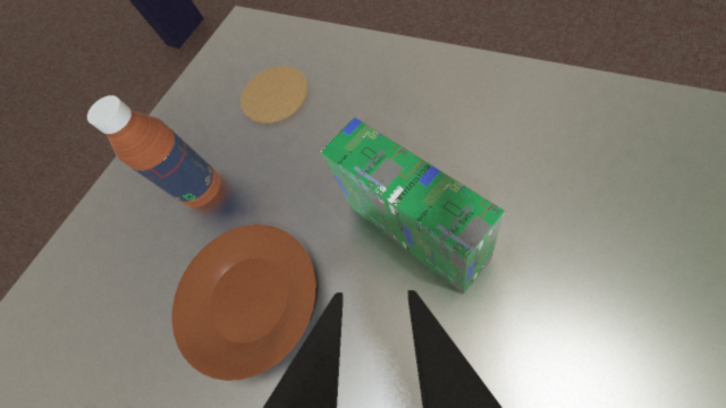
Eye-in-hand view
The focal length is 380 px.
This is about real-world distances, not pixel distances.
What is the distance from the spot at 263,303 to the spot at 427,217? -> 190 mm
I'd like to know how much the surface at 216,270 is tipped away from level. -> 28 degrees
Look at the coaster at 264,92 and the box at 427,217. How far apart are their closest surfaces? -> 144 mm
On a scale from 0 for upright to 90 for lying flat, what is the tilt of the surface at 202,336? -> 66 degrees
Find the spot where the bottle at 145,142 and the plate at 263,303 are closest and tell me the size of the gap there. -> 58 mm
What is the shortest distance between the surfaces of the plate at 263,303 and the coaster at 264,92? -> 140 mm
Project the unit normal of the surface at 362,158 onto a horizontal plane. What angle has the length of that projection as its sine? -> 0 degrees
